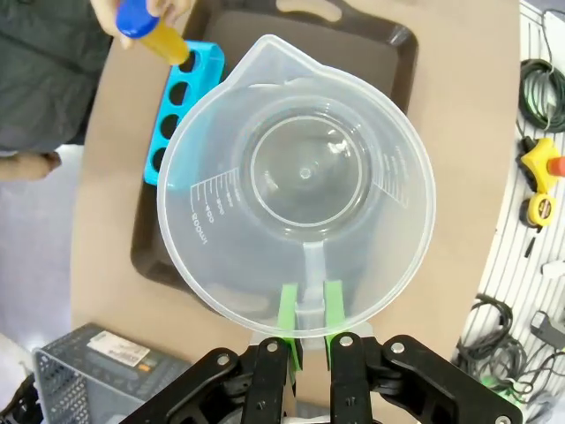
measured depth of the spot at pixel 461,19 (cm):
34.6
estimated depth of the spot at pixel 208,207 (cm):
13.2
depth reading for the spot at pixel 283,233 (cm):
16.8
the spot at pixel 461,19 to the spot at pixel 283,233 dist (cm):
42.4
